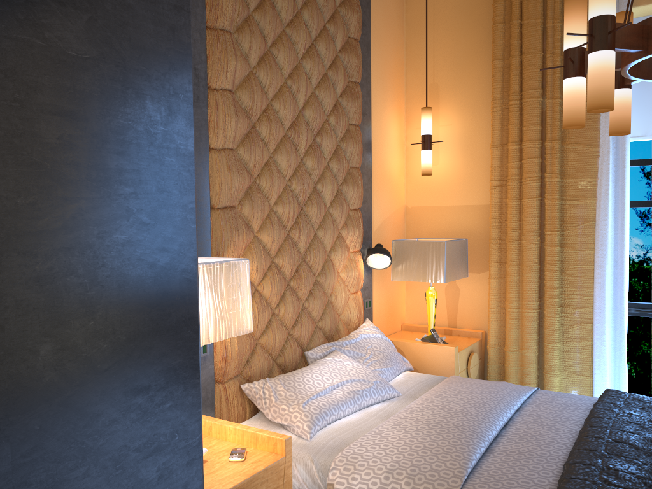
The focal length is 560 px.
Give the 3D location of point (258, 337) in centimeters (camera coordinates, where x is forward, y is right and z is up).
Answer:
(309, -37, -44)

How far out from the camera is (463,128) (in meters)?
4.52

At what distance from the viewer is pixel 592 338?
397 cm

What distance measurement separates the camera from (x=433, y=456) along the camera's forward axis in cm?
239

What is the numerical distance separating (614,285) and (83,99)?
3.90 meters

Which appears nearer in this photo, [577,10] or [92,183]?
[92,183]

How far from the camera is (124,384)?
3.12 feet

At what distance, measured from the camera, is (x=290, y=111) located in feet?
10.6

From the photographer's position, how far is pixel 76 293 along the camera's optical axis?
2.87 ft

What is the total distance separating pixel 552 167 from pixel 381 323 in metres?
1.72

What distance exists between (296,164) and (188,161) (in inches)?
90.3

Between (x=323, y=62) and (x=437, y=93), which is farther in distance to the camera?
(x=437, y=93)

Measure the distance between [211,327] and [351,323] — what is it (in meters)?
1.97

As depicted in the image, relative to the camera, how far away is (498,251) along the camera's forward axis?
4.25 metres

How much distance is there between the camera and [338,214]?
3735 mm

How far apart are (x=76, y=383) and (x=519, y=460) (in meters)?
2.06

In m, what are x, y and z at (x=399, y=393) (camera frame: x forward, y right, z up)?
(3.26, 0.43, -0.79)

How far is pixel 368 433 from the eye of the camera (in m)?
2.68

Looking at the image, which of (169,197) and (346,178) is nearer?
(169,197)

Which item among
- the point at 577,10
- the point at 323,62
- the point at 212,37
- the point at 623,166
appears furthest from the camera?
the point at 623,166

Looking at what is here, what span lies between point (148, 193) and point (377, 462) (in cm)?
180

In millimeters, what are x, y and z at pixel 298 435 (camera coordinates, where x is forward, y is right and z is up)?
(2722, -134, -865)

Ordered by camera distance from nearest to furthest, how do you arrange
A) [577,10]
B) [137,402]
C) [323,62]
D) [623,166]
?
1. [137,402]
2. [577,10]
3. [323,62]
4. [623,166]
